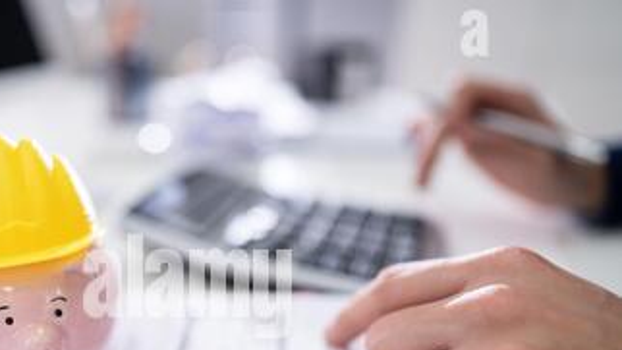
Next, the distance between the pen at (537,136) and the pink piggy bank at (31,323). Give it in cm. -> 39.7 centimeters.
how far is it the calculator at (279,227) to the yellow hard hat at (10,209)
Give it in cm. -> 21.2 centimeters.
Depth to the pink piggy bank at (31,323), please. Give it in cm. -> 36.3 centimeters.
Pick the farther one: the yellow hard hat at (10,209) or the pen at (537,136). -> The pen.
